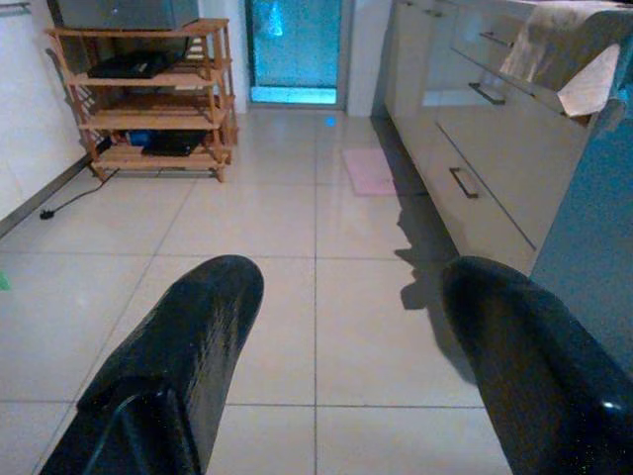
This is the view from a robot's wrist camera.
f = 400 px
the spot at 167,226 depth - 1360 mm
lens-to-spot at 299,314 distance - 1040 mm
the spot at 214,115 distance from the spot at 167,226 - 458 mm
